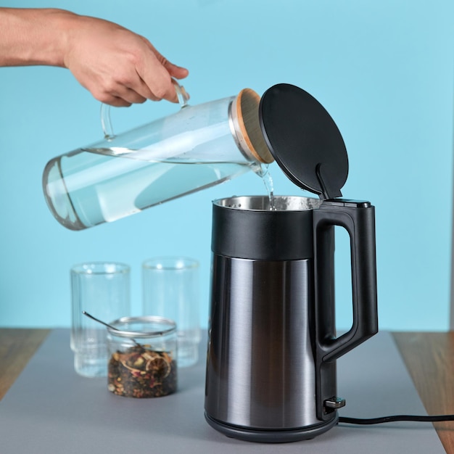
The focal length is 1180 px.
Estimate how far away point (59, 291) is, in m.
1.683
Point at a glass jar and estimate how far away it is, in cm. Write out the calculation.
Position in the image: (142, 357)
Opposite edges: (141, 397), (143, 316)
Apparent size = √((143 - 141)² + (397 - 316)²) = 81 px
Physical size ≈ 8.6 cm
Distance = focal length × physical size / apparent size = 1180 × 8.6 / 81 = 125.3 cm
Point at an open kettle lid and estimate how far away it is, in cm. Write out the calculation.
Position in the image: (304, 140)
Opposite edges: (272, 86), (339, 195)
Apparent size = √((339 - 272)² + (195 - 86)²) = 128 px
Physical size ≈ 12.1 cm
Distance = focal length × physical size / apparent size = 1180 × 12.1 / 128 = 111.5 cm
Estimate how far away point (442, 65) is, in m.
1.601
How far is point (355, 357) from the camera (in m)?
1.403
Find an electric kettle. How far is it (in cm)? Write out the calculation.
Position in the image: (286, 284)
Opposite edges: (265, 441), (309, 96)
Apparent size = √((309 - 265)² + (441 - 96)²) = 348 px
Physical size ≈ 32.7 cm
Distance = focal length × physical size / apparent size = 1180 × 32.7 / 348 = 110.9 cm
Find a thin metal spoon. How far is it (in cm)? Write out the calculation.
Position in the image: (108, 325)
Opposite edges: (82, 311), (143, 347)
Apparent size = √((143 - 82)² + (347 - 311)²) = 71 px
Physical size ≈ 7.6 cm
Distance = focal length × physical size / apparent size = 1180 × 7.6 / 71 = 126.3 cm
